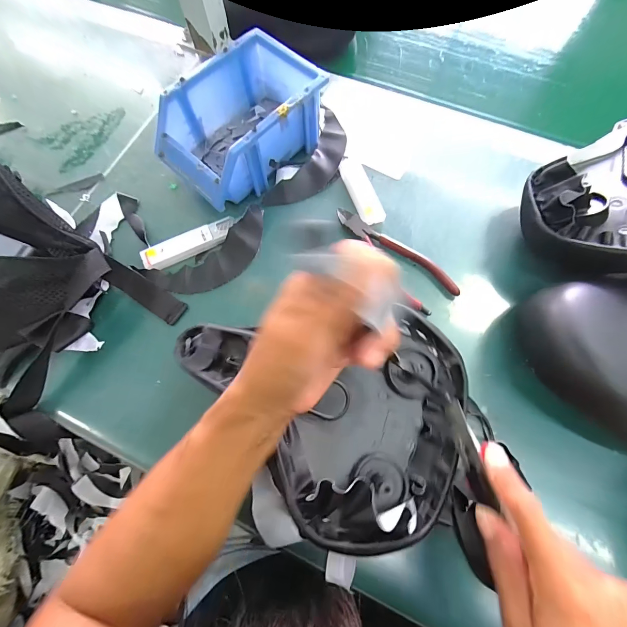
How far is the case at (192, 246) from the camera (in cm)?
35.7
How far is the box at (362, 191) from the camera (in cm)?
37.3
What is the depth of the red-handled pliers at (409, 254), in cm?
35.0
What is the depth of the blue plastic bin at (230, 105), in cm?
36.5
